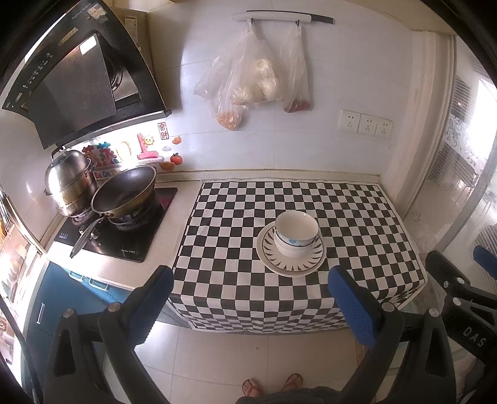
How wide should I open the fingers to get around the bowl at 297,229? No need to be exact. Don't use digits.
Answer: Twelve centimetres.
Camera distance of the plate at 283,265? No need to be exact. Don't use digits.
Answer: Fifty-two centimetres.
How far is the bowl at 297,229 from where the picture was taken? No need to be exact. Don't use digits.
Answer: Fifty-one centimetres.
